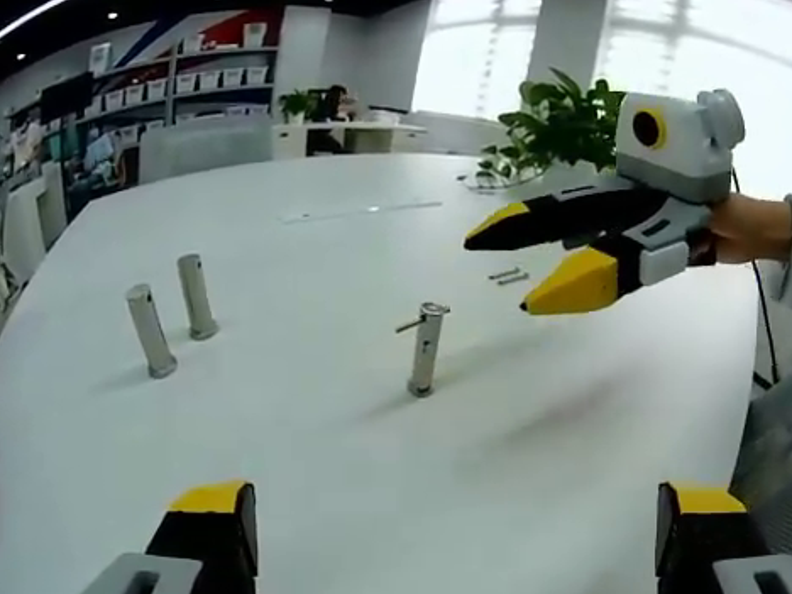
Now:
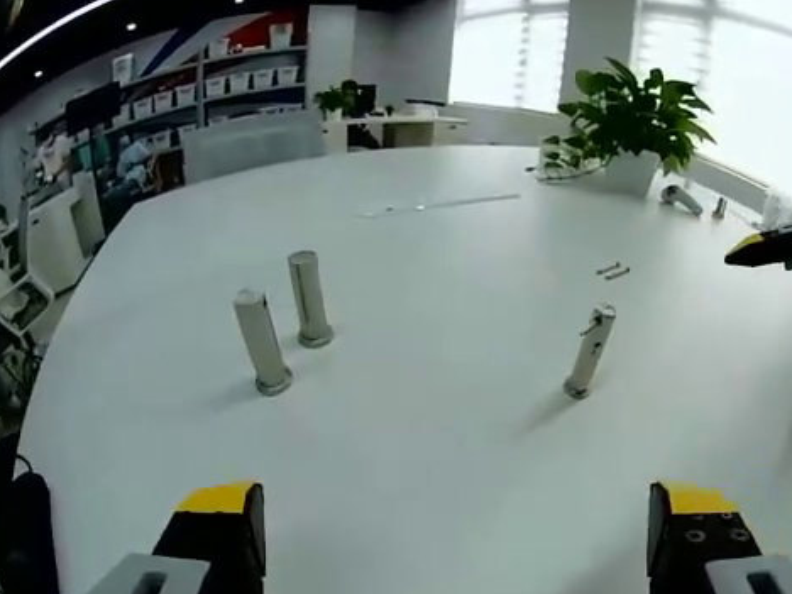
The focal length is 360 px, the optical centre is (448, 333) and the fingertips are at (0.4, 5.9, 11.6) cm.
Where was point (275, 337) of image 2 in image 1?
[160, 329]
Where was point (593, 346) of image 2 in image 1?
[422, 344]
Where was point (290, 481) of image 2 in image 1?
[161, 455]
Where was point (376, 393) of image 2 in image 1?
[237, 381]
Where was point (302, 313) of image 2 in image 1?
[189, 309]
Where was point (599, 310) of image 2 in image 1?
[422, 308]
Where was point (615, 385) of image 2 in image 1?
[462, 384]
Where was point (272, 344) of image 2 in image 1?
[158, 335]
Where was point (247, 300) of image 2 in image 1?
[136, 295]
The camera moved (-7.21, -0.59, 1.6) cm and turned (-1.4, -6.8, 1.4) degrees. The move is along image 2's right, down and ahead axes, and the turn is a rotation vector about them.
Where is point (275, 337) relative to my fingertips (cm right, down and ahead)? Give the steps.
Match in image 1: (160, 329)
Lens distortion: too large to triangulate
Depth by eye ≈ 19.3 cm
Right of the camera ≈ -10.2 cm
Down from the camera ≈ 0.3 cm
Offset = (right, down, depth) − fingertips = (-10.2, 0.3, 19.3) − (0.4, 5.9, 11.6) = (-10.6, -5.6, 7.7) cm
Between the fingers? no
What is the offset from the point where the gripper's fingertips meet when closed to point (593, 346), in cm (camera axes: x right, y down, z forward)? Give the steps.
Match in image 1: (422, 344)
Lens distortion: small
Without the rotation = (422, 344) rotated by (1.4, 6.8, -1.4) degrees = (465, 335)
Shift in x = 465 − 593 = -128 px
Pixels from centre = 465 − 448 = 17 px
Depth = (focal length × move right − pixels from centre × move ahead) / shift = (360 × (-7.21) − 17 × 1.6) / (-128) = (-2595.6 − 27.2) / (-128) = -2622.8 / (-128) = 20.5 cm
Right of the camera ≈ 8.7 cm
Down from the camera ≈ 0.8 cm
Offset = (right, down, depth) − fingertips = (8.7, 0.8, 20.5) − (0.4, 5.9, 11.6) = (8.3, -5.1, 8.9) cm
Between the fingers? no
